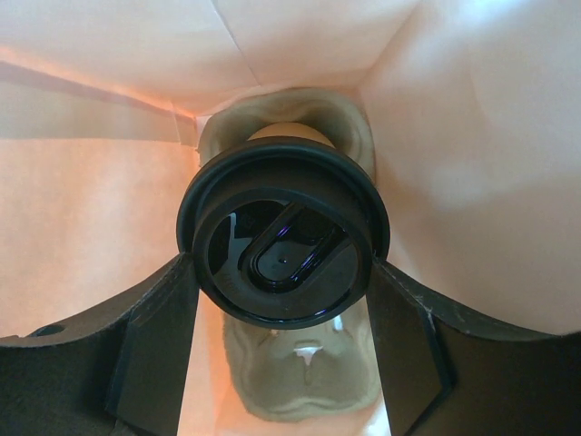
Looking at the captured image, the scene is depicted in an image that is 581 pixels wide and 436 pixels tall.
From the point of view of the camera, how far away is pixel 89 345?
64 mm

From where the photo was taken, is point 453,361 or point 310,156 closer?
point 453,361

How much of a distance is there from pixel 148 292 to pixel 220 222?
36 mm

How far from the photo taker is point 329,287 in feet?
0.464

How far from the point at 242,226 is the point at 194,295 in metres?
0.033

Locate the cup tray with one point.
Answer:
(300,400)

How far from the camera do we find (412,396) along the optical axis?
94 millimetres

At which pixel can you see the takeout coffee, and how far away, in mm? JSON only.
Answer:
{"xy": [283, 245], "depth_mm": 136}

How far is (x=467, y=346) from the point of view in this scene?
66 mm

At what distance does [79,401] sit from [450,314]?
7.9 cm

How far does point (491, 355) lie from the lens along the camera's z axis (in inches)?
2.30

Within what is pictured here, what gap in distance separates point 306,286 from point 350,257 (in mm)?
21

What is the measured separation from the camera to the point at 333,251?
13.5cm

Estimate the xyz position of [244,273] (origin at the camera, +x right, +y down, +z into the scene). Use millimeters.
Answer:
(-18, 21, 138)

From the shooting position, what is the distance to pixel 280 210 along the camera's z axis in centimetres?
12.9

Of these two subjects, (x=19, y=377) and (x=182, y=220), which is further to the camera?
(x=182, y=220)

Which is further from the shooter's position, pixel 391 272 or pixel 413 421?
pixel 391 272

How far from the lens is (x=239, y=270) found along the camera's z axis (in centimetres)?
13.8

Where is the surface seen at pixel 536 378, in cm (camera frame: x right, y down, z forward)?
(3.6, 2.3, 5.1)
